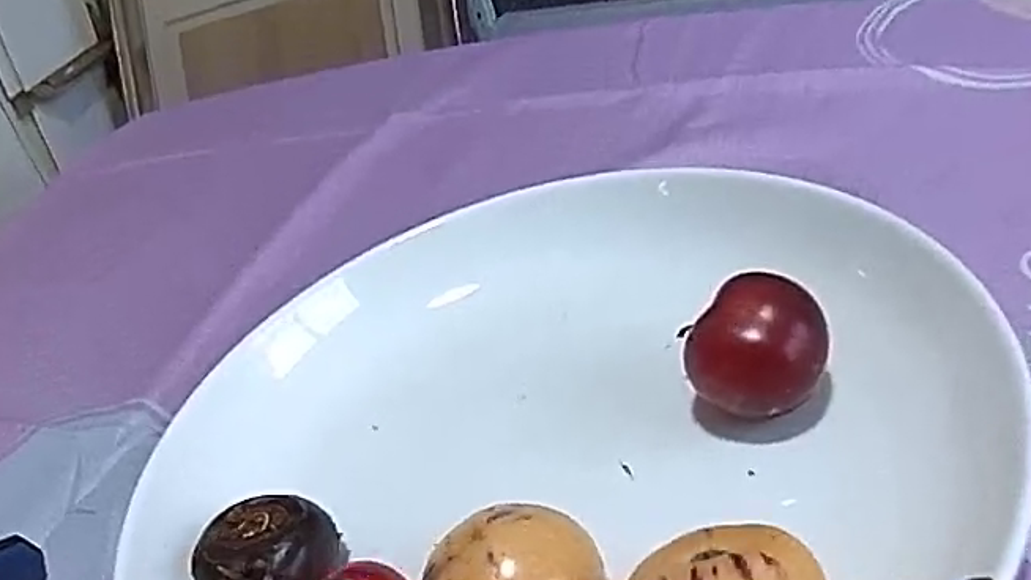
Toward the white plate at 420,323: must the dark red plum at 752,349 shift left or right in the frame?
Options: left | right
Answer: left
Hey, can you tell me if the dark red plum at 752,349 is wider than 2 centimetres?
Options: No | Yes
Answer: Yes
